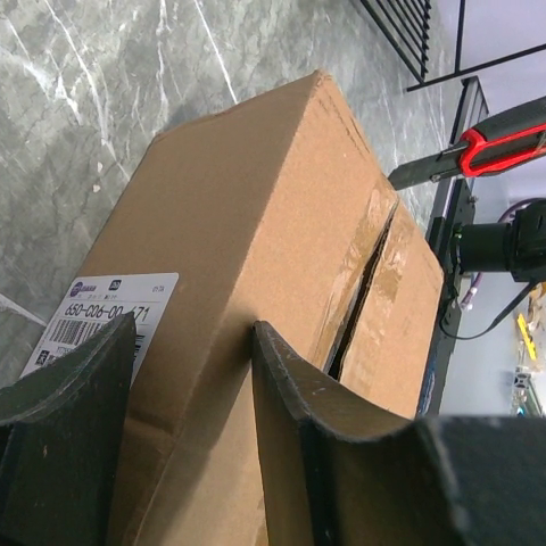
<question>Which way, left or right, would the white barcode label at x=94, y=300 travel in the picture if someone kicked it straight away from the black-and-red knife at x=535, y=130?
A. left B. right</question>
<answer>A</answer>
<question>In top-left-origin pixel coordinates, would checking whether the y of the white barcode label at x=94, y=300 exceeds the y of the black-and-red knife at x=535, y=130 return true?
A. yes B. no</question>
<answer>A</answer>
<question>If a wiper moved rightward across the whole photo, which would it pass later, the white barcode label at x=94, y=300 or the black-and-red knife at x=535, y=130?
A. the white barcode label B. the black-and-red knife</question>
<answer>B</answer>
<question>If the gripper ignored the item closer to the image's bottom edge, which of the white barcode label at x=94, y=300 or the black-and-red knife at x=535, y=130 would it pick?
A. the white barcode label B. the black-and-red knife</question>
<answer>B</answer>
